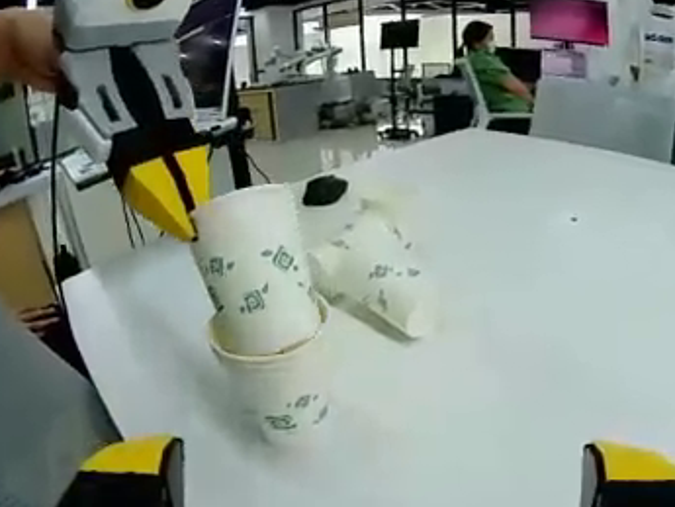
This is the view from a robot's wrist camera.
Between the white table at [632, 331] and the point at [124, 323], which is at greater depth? the point at [124, 323]
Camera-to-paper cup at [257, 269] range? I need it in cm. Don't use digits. twenty-one centimetres
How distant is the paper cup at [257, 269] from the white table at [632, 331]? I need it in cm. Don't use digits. thirty-three centimetres
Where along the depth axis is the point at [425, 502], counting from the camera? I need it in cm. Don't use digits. twenty-one centimetres
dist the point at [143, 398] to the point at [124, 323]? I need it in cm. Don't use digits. thirteen centimetres
